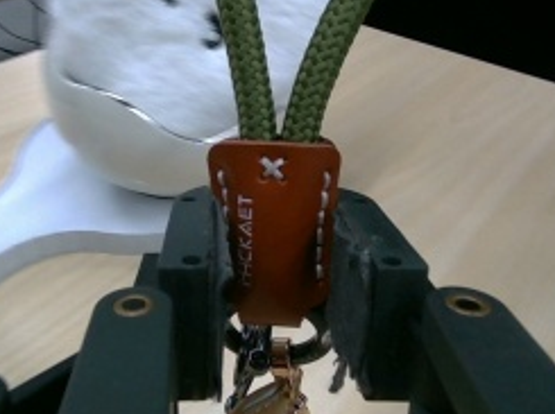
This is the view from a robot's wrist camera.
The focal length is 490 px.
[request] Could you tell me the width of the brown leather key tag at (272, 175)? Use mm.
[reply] 20 millimeters
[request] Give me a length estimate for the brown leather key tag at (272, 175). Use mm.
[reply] 35 millimeters
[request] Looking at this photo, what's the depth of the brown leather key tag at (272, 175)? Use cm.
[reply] 9.3 centimeters
